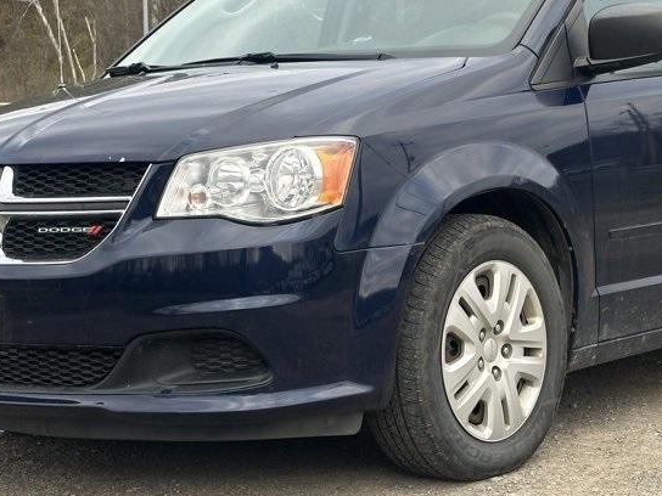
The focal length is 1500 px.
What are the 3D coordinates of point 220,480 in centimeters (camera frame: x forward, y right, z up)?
(447, -32, -68)

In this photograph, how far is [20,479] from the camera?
182 inches

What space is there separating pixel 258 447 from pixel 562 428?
3.34 feet

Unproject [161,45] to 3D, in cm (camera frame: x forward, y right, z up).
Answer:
(556, -63, 75)

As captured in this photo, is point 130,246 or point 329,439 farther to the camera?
point 329,439

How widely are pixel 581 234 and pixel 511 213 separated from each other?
9.0 inches

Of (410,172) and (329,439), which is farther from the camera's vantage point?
(329,439)

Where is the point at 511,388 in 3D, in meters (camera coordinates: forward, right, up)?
(4.38, 0.53, -0.41)

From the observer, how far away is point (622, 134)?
4.74 m

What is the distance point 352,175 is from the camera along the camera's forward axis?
156 inches

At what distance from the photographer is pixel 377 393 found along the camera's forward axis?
4.03 metres

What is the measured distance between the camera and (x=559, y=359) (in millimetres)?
4514

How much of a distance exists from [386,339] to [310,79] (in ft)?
2.78

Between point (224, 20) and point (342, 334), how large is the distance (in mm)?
1912

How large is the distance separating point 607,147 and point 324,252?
4.05ft

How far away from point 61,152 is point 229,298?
639 millimetres

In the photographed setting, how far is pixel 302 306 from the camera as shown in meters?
3.90

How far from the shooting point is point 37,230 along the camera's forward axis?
4057 millimetres

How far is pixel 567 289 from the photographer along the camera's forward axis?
15.1 feet

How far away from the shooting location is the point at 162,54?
5.44 metres
